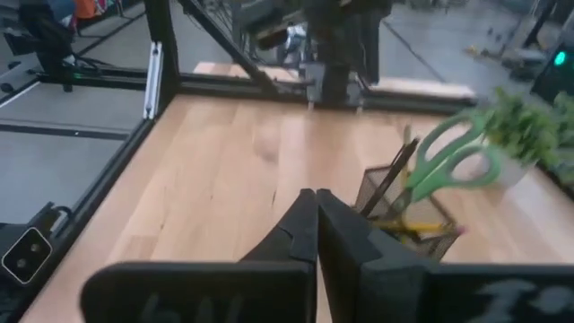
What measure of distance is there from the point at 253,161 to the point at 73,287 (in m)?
0.278

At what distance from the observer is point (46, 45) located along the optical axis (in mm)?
573

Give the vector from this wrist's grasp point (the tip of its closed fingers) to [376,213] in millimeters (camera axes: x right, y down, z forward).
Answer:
(93, 41, 219)

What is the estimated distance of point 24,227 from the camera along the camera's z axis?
0.934ft

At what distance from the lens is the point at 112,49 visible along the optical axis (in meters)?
2.756

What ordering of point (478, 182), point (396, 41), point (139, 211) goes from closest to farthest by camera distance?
point (478, 182), point (139, 211), point (396, 41)

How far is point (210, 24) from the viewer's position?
54.9cm

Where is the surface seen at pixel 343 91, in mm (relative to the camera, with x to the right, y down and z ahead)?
(126, -151, 629)

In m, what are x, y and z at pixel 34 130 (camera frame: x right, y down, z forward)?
(-1.573, -0.189, 1.806)

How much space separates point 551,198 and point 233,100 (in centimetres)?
60.1

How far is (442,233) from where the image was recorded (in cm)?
26.0

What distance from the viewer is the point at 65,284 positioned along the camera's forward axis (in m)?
0.298

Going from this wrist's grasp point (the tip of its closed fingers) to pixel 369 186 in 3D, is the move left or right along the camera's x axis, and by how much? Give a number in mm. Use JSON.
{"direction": "right", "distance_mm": 85}

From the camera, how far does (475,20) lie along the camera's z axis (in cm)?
452.2

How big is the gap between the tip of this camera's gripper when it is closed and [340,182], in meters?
0.356

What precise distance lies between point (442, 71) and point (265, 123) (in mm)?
3340

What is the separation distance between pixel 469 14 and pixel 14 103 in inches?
220.00

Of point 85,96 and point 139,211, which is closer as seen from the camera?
point 139,211

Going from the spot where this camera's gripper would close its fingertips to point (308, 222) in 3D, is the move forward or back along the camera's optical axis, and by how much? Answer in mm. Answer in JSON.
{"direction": "back", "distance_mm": 32}

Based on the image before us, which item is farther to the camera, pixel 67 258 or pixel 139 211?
pixel 139 211

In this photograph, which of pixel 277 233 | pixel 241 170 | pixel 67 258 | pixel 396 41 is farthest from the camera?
pixel 396 41

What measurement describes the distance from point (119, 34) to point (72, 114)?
61.63 inches

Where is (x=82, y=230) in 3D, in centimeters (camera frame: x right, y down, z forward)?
(-25.1, 8.6, 35.7)

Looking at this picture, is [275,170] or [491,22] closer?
[275,170]

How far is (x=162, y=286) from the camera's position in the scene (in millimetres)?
34

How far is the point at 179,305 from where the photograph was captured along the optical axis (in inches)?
1.38

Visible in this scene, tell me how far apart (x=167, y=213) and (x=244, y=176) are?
0.123 metres
